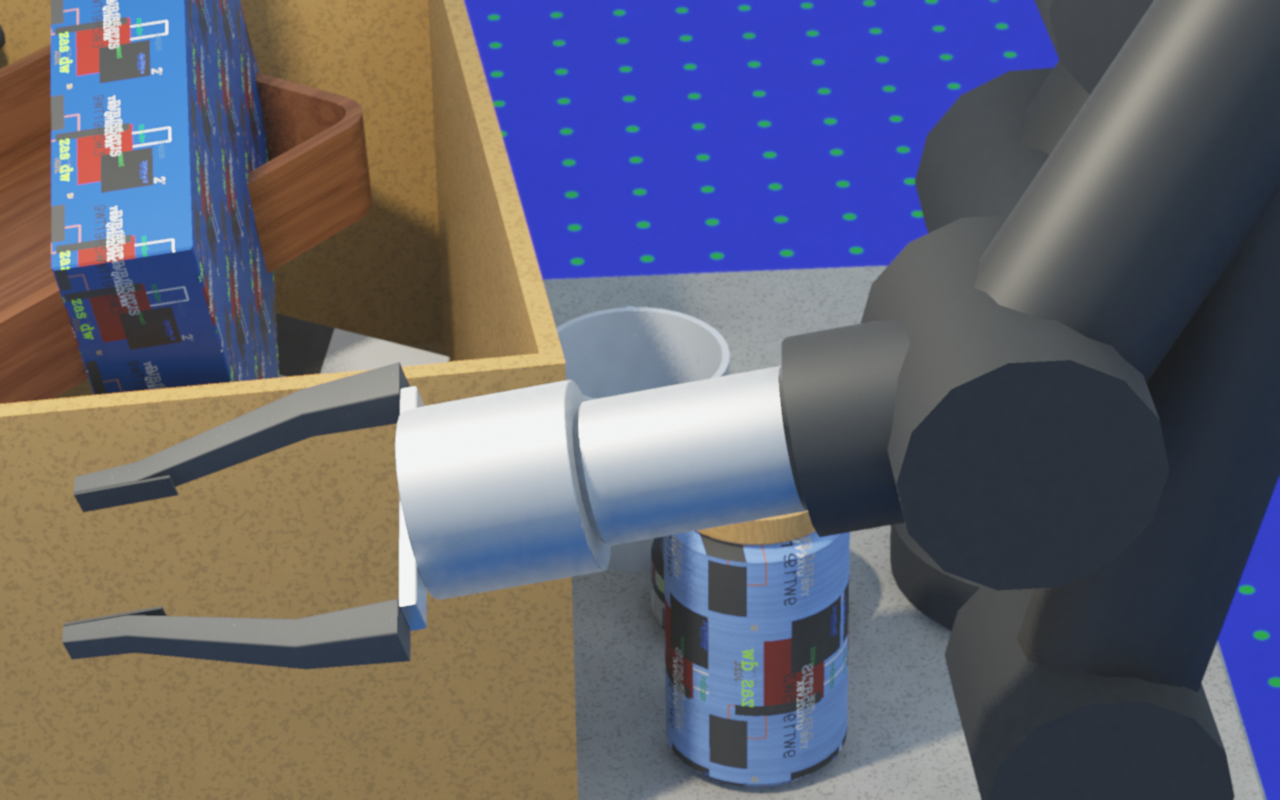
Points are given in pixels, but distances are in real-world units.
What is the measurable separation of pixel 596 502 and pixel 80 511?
10.56 inches

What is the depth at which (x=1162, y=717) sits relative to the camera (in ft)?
4.69

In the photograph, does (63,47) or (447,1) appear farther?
(447,1)

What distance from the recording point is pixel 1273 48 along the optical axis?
1.30m

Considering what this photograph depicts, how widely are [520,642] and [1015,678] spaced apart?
23.7 cm

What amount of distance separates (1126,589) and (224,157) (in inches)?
16.87

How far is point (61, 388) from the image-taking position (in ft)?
5.39

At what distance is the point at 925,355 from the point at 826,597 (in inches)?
12.81

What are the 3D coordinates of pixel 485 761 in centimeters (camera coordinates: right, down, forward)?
(-6.1, 14.4, 163.8)

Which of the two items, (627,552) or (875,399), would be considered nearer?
(875,399)

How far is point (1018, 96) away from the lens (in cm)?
173.1

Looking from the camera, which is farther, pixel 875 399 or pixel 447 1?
pixel 447 1

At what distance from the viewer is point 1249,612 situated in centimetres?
298.8

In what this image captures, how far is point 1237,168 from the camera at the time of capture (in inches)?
51.63

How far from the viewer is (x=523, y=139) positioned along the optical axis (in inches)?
142.99

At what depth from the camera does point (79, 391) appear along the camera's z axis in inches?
76.99

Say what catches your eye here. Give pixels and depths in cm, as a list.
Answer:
- jar [757, 649]: 164.3 cm

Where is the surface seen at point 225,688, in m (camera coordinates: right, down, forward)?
(-0.161, 0.112, 1.600)
